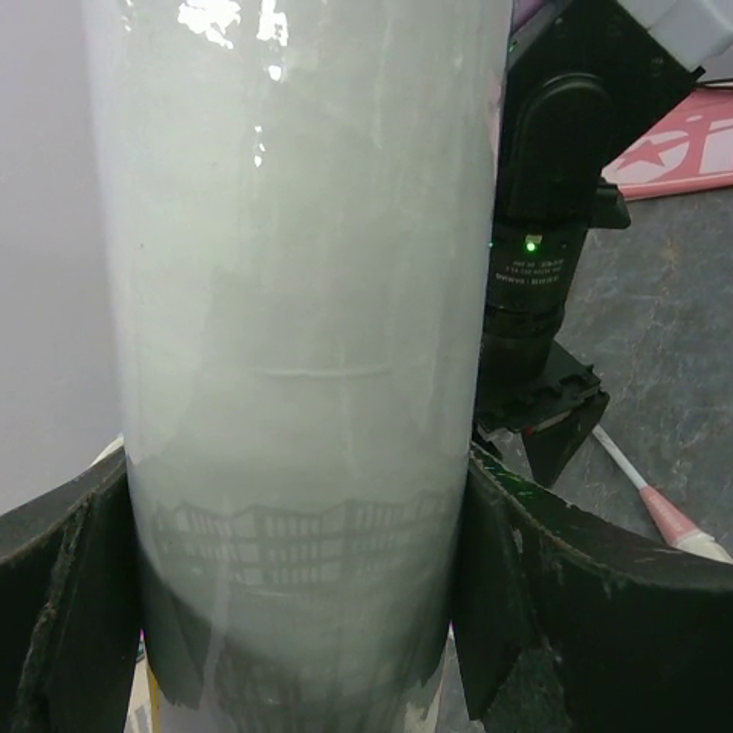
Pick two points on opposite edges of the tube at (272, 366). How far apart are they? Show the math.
True span ~ 5.7 cm
Endpoints: (119, 366), (477, 366)
Span in pixels = 477 - 119 = 358 px
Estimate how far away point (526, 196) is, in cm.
24.3
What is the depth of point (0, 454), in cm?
62.7
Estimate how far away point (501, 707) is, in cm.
9.0
